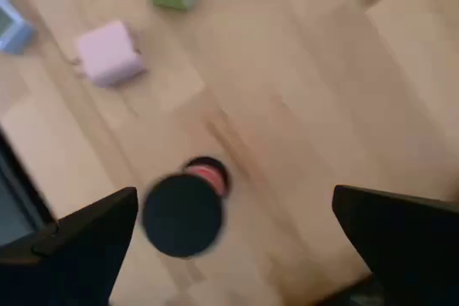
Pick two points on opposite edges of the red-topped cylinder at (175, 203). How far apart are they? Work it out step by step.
Real size ~ 4.2 cm
Edge pixels: (145, 197), (223, 213)
Apparent size = sqrt((223 - 145)**2 + (213 - 197)**2) = 80 px
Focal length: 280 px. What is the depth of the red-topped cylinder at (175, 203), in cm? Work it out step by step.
Distance from the camera = focal length * real size / apparent size = 280 * 4.2 / 80 = 14.7 cm
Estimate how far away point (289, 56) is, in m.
0.232
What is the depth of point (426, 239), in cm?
6.7
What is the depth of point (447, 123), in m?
0.221
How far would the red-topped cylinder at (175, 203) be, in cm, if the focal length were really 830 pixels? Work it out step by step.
Distance from the camera = focal length * real size / apparent size = 830 * 4.2 / 80 = 43.6 cm
